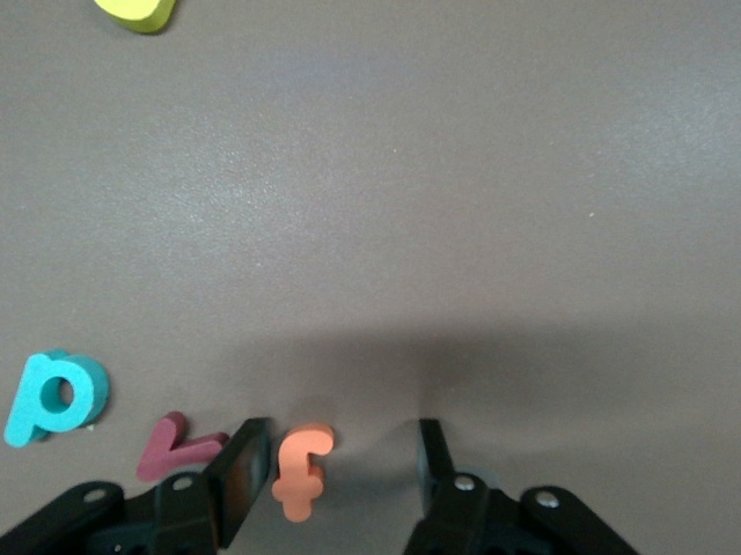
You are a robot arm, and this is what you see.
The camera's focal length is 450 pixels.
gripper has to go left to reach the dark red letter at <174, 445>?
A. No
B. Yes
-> B. Yes
